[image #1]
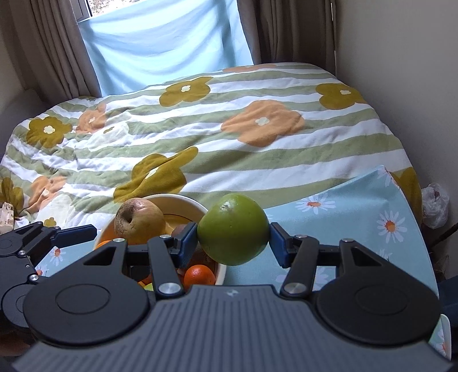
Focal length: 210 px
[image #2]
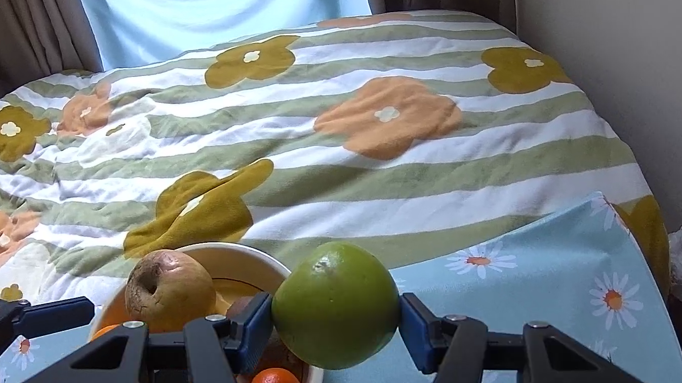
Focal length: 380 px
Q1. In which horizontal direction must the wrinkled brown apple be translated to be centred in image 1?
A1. right

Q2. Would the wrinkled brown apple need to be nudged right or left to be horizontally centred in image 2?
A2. right

